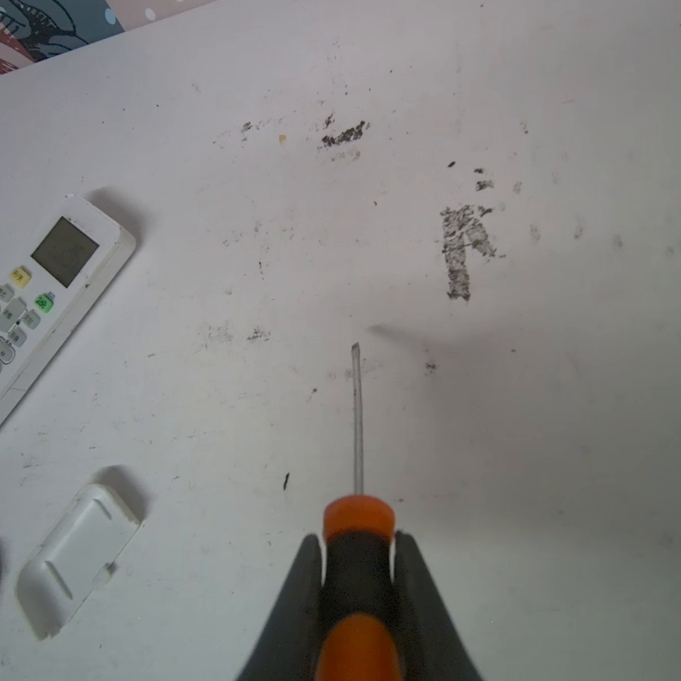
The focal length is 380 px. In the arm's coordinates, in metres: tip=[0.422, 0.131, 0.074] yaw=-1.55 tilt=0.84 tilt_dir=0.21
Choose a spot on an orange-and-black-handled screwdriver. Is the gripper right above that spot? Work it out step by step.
Orange-and-black-handled screwdriver: pixel (362, 625)
Spot straight below the gripper: (355, 553)
Offset right in the picture ≈ 0.006 m
Offset up in the picture ≈ -0.008 m
Picture right, in the arm's axes = (cos(yaw), sin(yaw)) = (cos(-1.55), sin(-1.55)) = (0.021, -1.000)
Picture up, in the arm's axes = (-sin(yaw), cos(yaw)) = (1.000, 0.021)
Move = offset right · picture right + offset up · picture up = 0.006 · (0.021, -1.000) + (-0.008) · (1.000, 0.021) = (-0.008, -0.006) m
New position = tip + move = (0.422, 0.131) + (-0.008, -0.006) = (0.414, 0.125) m
Length of the move = √((-0.008)² + (-0.006)²) = 0.010 m
Lined up (within 0.02 m)? 0.010 < 0.02, so yes
